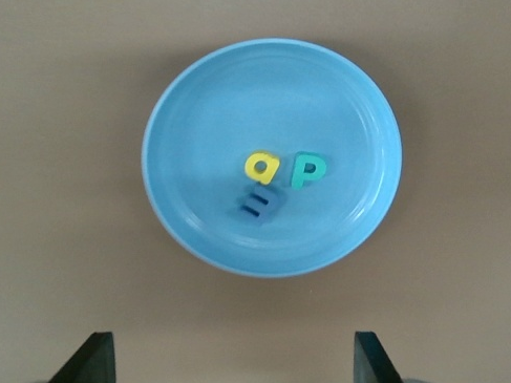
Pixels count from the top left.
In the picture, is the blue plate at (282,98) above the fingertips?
yes

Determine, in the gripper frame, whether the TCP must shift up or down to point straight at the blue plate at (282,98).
up

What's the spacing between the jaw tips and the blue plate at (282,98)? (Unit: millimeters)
197 mm

